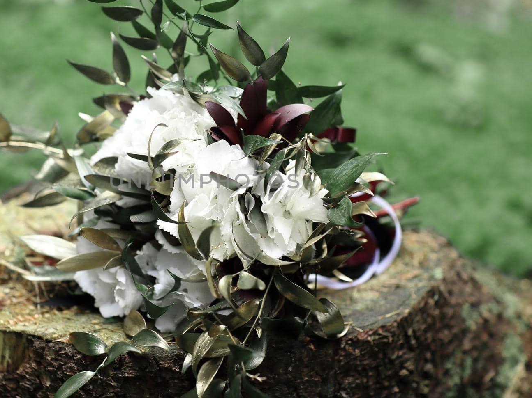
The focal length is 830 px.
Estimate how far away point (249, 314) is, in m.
0.533
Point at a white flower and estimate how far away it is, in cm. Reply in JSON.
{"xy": [145, 124], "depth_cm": 55.6}
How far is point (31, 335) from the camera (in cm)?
56.9
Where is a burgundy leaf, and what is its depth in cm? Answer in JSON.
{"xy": [291, 112], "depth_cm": 55.1}
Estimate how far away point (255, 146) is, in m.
0.529
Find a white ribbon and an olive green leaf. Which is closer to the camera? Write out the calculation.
White ribbon: pixel (377, 259), depth ≈ 66.1 cm
Olive green leaf: pixel (86, 261), depth ≈ 58.7 cm
Compare the depths: 58.7 < 66.1
Answer: olive green leaf
